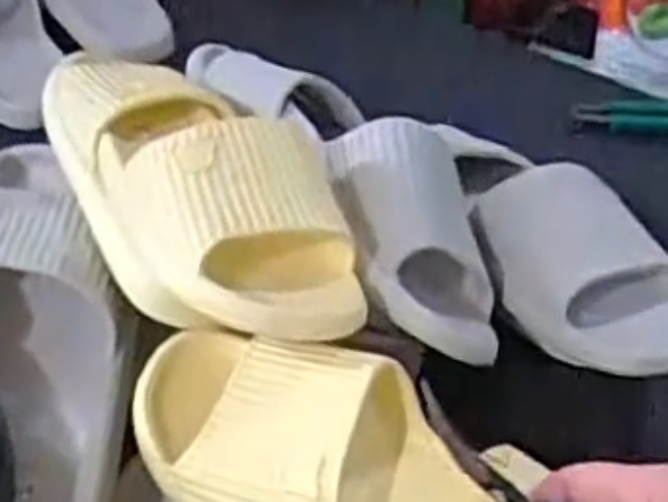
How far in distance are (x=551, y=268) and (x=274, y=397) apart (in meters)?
0.212

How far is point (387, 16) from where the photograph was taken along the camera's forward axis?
4.162ft

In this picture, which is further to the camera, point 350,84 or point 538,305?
point 350,84

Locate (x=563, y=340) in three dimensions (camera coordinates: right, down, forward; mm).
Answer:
(134, 52, 673)

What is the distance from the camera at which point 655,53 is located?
1010 millimetres

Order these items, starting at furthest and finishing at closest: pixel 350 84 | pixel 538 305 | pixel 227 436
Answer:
pixel 350 84, pixel 538 305, pixel 227 436

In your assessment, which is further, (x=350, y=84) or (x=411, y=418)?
(x=350, y=84)

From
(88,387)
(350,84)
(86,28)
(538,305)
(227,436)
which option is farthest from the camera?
(350,84)

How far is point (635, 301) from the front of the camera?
68.4 cm

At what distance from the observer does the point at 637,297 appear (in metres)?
0.686

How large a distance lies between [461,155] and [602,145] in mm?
184

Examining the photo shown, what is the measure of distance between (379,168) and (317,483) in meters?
0.191

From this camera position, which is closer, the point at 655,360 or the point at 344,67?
the point at 655,360

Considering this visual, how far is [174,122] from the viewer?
68.9 centimetres

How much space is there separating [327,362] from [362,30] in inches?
32.54

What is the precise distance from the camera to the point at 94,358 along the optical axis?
61.0 cm

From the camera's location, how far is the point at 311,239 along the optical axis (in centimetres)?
58.4

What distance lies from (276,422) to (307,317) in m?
0.053

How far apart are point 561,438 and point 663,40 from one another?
361 millimetres

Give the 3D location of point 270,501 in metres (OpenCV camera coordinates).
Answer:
(-0.030, 0.117, 0.540)

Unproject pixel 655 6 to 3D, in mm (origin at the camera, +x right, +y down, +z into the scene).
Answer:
(286, -217, 1010)

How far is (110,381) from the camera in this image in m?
0.596

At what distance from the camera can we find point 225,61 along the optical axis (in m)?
0.800
